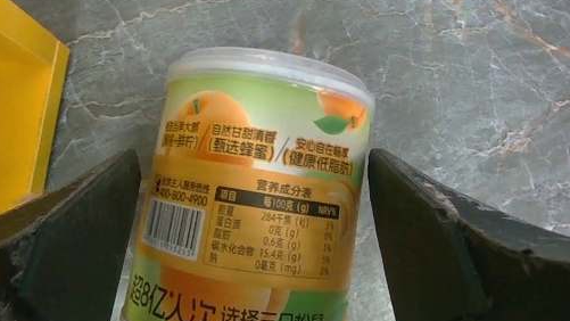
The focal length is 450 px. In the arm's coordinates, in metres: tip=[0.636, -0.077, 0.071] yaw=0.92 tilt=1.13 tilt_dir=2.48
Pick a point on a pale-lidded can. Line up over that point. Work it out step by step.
Pale-lidded can: at (240, 284)
Going straight down, the gripper lands at: (251, 157)
Error right in the picture ≈ -0.004 m
Error up in the picture ≈ -0.037 m
Picture right, in the arm's axes = (cos(yaw), sin(yaw)) = (cos(0.92), sin(0.92)) = (0.606, 0.796)
Picture up, in the arm's axes = (-sin(yaw), cos(yaw)) = (-0.796, 0.606)
Move = error right × picture right + error up × picture up = -0.004 × (0.606, 0.796) + (-0.037) × (-0.796, 0.606) = (0.027, -0.026) m
Target = tip + move = (0.636, -0.077) + (0.027, -0.026) = (0.663, -0.103) m
Distance to move = √(0.027² + (-0.026)²) = 0.037 m
Lined up already (within 0.02 m)? 0.037 ≥ 0.02, so no
